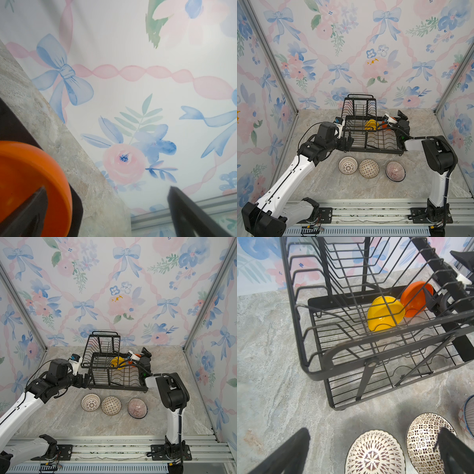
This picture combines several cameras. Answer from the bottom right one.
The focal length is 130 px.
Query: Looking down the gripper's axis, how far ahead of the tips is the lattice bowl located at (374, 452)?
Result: 4.4 inches
